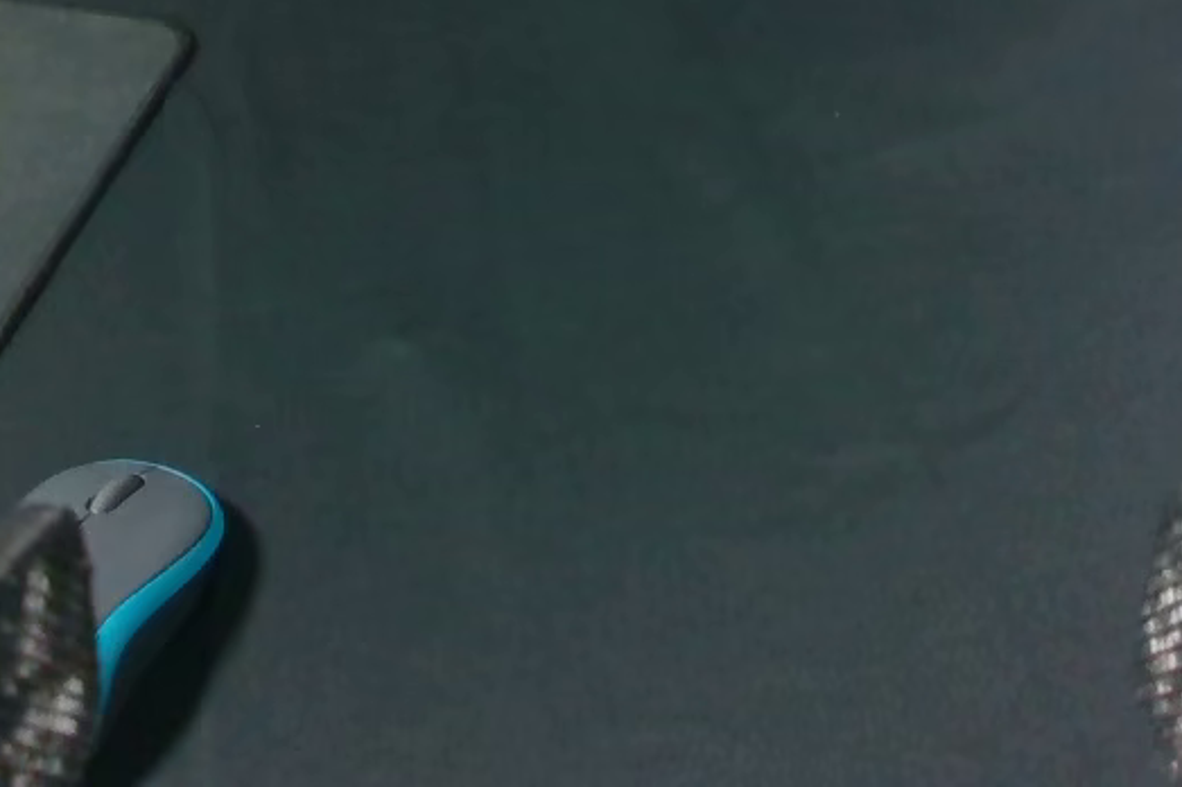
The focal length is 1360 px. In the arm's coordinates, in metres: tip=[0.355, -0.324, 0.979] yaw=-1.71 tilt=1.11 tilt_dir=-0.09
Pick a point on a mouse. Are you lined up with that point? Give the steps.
Mouse: at (152, 525)
Spot straight below the gripper: below the image
Error right in the image ≈ -0.139 m
Error up in the image ≈ 0.138 m
Image right, in the arm's axes = (cos(yaw), sin(yaw)) = (cos(-1.71), sin(-1.71)) = (-0.139, -0.990)
Image up, in the arm's axes = (-sin(yaw), cos(yaw)) = (0.990, -0.139)
Move = error right · image right + error up · image up = -0.139 · (-0.139, -0.990) + 0.138 · (0.990, -0.139) = (0.156, 0.118) m
New position = tip + move = (0.355, -0.324) + (0.156, 0.118) = (0.511, -0.206) m
Length of the move = √(0.156² + 0.118²) = 0.196 m
Lined up (within 0.02 m)? 0.196 ≥ 0.02, so no
